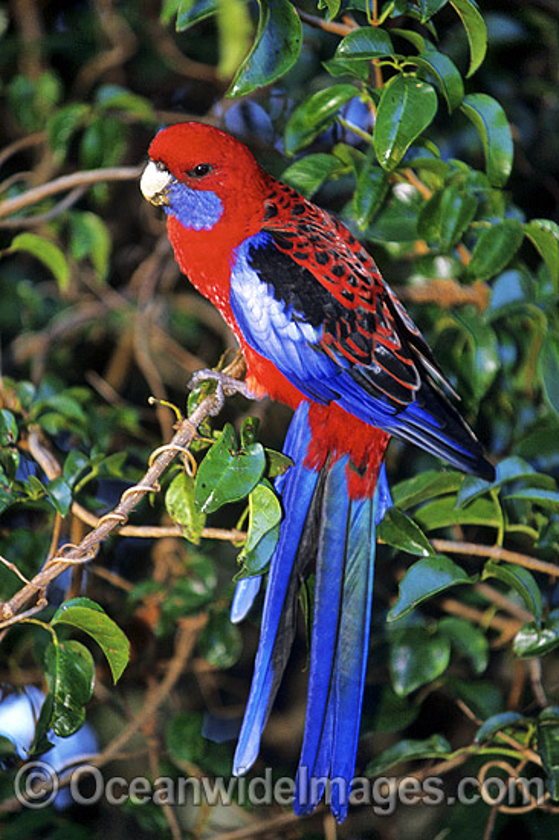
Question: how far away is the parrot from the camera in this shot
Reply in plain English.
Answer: Its depth is about 602 millimetres.

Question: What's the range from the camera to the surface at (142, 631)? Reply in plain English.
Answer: Estimated at 764 millimetres.

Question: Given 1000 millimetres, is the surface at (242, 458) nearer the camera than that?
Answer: Yes.

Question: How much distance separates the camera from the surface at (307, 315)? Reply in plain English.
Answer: About 581 millimetres.

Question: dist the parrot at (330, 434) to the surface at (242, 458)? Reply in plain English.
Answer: Approximately 71 millimetres.

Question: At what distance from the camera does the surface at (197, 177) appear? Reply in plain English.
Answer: It's about 598 millimetres away.

